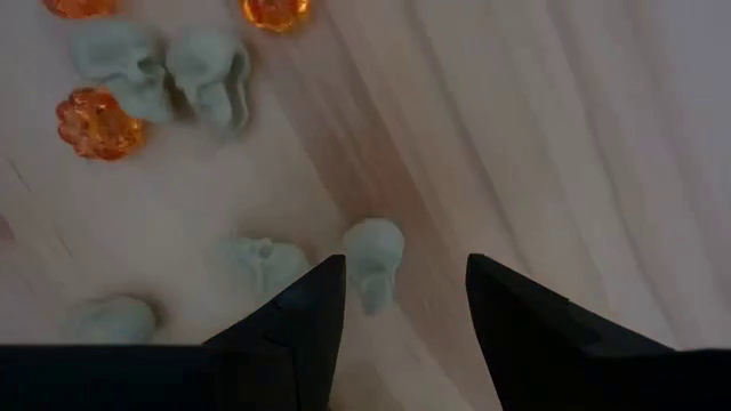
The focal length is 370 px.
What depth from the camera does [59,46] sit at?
0.12 m

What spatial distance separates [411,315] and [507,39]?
0.10m

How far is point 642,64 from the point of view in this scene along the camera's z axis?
12.3cm

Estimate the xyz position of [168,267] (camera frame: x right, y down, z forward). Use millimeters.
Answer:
(-76, 23, 141)

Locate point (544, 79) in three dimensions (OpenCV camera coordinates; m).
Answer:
(0.058, -0.043, 0.124)

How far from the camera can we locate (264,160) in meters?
0.13

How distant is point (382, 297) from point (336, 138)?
6.0cm

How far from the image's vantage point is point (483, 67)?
0.405 ft

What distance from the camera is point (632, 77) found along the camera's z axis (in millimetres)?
124

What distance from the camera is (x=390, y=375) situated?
153 mm

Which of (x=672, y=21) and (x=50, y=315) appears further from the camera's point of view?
(x=50, y=315)

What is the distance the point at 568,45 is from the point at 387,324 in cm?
11.7

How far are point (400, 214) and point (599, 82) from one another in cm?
8.0

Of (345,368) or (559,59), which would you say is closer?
(559,59)

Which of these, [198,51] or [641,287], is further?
[641,287]

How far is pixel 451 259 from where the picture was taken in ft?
0.46

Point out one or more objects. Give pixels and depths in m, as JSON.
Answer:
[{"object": "orange pumpkin", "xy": [97, 123], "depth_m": 0.121}]

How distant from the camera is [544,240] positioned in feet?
0.45
